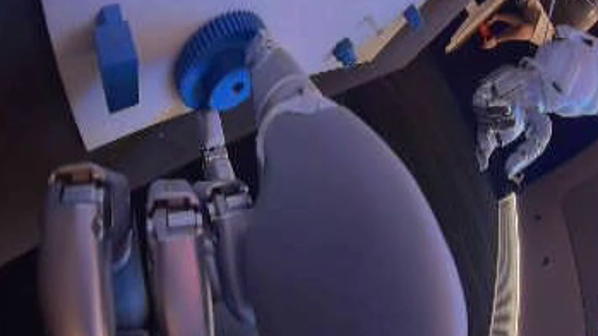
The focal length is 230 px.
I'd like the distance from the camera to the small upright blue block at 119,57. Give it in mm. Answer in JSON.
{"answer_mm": 63}
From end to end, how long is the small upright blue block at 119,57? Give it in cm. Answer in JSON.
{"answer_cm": 3.2}
